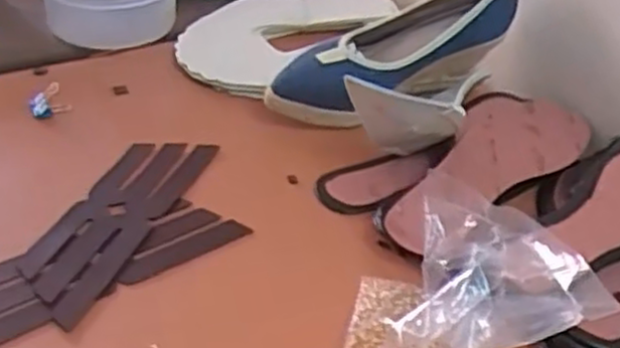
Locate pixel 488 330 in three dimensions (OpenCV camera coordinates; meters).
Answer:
(0.098, 0.086, 0.422)

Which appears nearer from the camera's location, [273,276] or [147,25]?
[273,276]

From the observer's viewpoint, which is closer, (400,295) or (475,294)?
(475,294)

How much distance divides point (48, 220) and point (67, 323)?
10.3cm

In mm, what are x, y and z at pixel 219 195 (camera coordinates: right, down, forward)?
(-71, 17, 584)

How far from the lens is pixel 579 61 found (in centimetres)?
66.3

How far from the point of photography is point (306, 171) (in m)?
0.619

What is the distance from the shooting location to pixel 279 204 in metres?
0.589

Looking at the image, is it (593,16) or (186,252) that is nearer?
(186,252)

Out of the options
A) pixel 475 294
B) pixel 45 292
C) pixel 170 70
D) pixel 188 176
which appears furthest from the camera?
pixel 170 70

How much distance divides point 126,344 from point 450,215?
22.3 cm

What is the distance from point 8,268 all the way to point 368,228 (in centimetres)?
26.6

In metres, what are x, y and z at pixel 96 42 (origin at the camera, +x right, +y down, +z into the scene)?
(-0.217, -0.133, 0.740)

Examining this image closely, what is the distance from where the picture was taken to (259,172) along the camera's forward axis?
61.4 cm

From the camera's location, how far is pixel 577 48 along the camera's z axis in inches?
26.13

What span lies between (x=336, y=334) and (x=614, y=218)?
9.04 inches

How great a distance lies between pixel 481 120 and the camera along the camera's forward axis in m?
0.647

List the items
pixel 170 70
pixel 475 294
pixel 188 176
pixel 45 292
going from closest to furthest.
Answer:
1. pixel 475 294
2. pixel 45 292
3. pixel 188 176
4. pixel 170 70

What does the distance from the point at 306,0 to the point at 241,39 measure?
0.117m

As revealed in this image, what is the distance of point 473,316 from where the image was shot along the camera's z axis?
17.09 inches

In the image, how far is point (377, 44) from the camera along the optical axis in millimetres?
694

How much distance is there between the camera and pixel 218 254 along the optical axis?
534mm

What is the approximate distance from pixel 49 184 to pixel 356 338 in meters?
0.275
